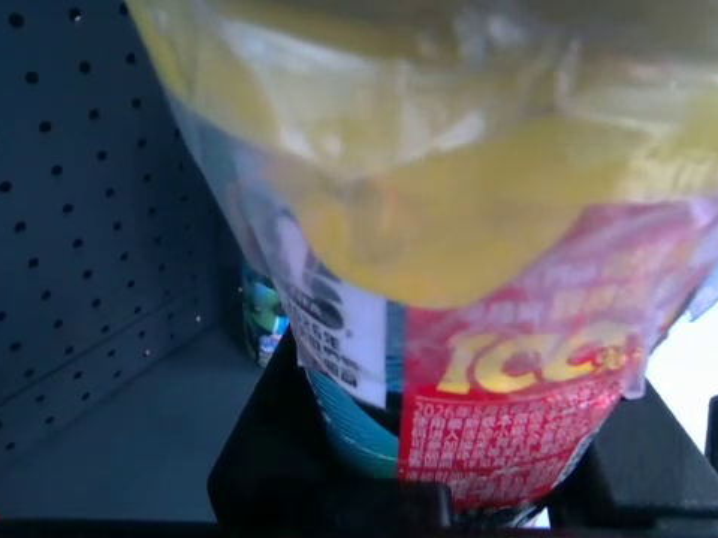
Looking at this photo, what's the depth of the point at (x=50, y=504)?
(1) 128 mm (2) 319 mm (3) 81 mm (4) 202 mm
2
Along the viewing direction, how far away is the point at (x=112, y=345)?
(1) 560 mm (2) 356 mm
2
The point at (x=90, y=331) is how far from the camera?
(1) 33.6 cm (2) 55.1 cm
1
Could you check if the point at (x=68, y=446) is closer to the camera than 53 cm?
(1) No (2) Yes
2
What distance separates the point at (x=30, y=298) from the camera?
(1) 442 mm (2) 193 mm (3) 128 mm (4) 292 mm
4
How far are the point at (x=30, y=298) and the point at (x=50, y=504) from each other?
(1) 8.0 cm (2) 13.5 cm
2
